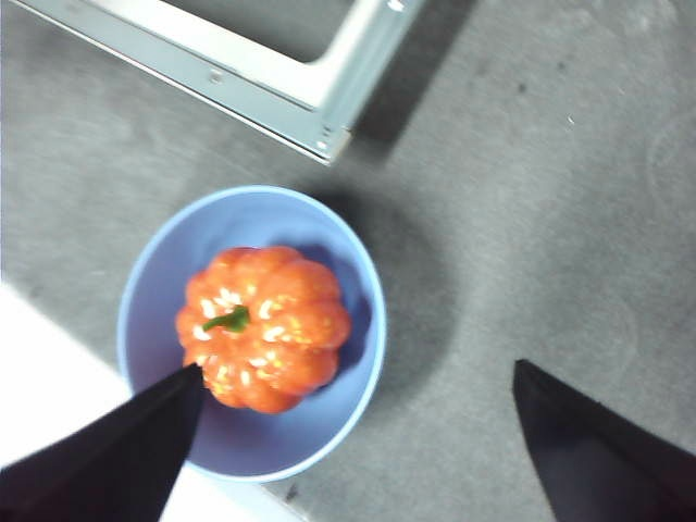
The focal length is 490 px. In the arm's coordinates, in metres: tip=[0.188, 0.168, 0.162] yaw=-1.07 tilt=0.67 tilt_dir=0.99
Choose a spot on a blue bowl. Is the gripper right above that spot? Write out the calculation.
Blue bowl: at (240, 445)
Where the gripper would land: (448, 371)
Error right in the picture ≈ -0.095 m
Error up in the picture ≈ -0.037 m
Picture right, in the arm's axes = (cos(yaw), sin(yaw)) = (cos(-1.07), sin(-1.07)) = (0.480, -0.877)
Picture up, in the arm's axes = (-sin(yaw), cos(yaw)) = (0.877, 0.480)
Move = error right × picture right + error up × picture up = -0.095 × (0.480, -0.877) + (-0.037) × (0.877, 0.480) = (-0.078, 0.066) m
New position = tip + move = (0.188, 0.168) + (-0.078, 0.066) = (0.110, 0.234) m
Distance to move = √((-0.078)² + 0.066²) = 0.102 m
Lined up (within 0.02 m)? 0.102 ≥ 0.02, so no
